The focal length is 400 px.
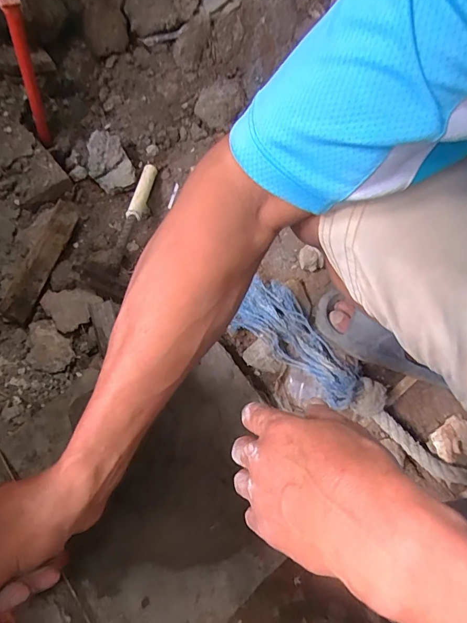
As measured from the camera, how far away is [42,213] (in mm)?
735

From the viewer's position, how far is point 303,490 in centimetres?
22.6

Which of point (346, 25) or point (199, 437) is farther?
point (199, 437)

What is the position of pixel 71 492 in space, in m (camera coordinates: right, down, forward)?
(-0.122, 0.137, 0.284)

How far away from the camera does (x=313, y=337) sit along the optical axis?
25.60 inches

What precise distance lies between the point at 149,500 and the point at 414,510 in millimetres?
410

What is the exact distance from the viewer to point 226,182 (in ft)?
0.950

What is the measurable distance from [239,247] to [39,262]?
1.604 feet

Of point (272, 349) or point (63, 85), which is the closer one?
point (272, 349)

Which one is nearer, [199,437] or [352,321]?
[199,437]

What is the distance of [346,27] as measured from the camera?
0.242m

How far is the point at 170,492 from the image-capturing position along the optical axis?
0.525 m

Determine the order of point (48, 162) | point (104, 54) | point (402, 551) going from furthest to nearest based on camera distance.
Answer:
point (104, 54) → point (48, 162) → point (402, 551)

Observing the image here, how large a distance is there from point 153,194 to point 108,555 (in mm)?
622

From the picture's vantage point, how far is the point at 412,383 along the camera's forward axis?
663 mm

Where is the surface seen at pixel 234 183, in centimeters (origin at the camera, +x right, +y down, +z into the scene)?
(0.0, -8.8, 28.8)

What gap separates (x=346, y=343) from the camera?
0.654 metres

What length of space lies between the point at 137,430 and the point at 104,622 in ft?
1.240

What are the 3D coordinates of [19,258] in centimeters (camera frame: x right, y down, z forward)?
(-37.4, -9.0, 68.7)

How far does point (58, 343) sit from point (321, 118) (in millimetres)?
541

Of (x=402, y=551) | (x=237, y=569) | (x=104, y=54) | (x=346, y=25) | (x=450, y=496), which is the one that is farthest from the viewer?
(x=104, y=54)

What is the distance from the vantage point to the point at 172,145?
0.833m

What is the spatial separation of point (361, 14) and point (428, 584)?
0.952 ft
